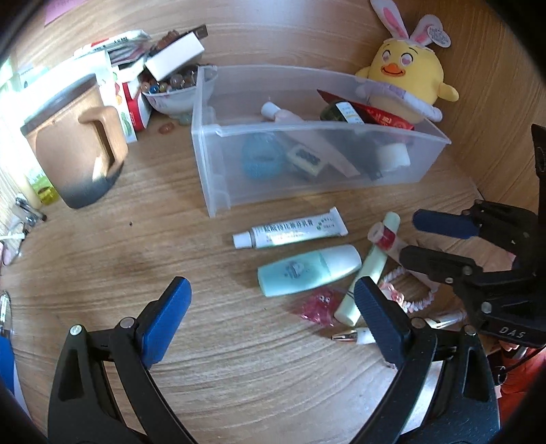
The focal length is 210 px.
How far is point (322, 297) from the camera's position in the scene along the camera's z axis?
0.127 meters

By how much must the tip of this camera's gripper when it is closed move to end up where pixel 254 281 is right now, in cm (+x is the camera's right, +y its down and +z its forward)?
(-1.2, 0.5, 0.5)

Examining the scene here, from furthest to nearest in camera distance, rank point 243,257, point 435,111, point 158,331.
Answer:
point 435,111
point 243,257
point 158,331

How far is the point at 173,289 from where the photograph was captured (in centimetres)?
9.1

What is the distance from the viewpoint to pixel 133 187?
0.173m

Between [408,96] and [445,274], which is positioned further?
[408,96]

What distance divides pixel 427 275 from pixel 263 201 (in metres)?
0.138

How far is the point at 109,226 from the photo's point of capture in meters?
0.145

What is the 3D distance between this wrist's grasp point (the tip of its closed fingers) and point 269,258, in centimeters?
1.9

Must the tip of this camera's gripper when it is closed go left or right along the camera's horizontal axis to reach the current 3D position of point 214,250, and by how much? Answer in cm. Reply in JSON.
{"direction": "left", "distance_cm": 4.2}

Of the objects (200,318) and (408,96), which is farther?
(408,96)

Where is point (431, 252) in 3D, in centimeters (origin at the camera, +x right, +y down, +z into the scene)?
(9.8, 1.9, 10.2)

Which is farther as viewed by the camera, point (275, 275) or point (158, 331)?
point (275, 275)

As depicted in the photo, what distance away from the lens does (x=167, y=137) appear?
0.731 feet

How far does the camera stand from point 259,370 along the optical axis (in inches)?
4.03

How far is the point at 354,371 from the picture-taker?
0.337 ft

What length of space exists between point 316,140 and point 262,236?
2.93 inches

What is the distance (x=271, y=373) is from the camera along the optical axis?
0.333ft

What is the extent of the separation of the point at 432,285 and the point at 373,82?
28.6 cm

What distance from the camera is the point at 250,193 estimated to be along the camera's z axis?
16.1cm

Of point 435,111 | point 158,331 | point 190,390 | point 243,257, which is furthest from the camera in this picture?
point 435,111

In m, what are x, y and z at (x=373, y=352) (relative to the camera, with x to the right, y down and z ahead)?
(0.068, 0.089, 0.110)

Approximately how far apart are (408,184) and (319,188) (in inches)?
5.10

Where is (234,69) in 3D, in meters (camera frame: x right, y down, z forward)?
(-0.045, -0.175, 0.194)

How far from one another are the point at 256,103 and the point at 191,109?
0.281 feet

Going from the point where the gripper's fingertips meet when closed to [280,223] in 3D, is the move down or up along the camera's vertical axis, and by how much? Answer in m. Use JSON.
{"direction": "up", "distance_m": 0.033}

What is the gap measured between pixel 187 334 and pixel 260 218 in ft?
0.335
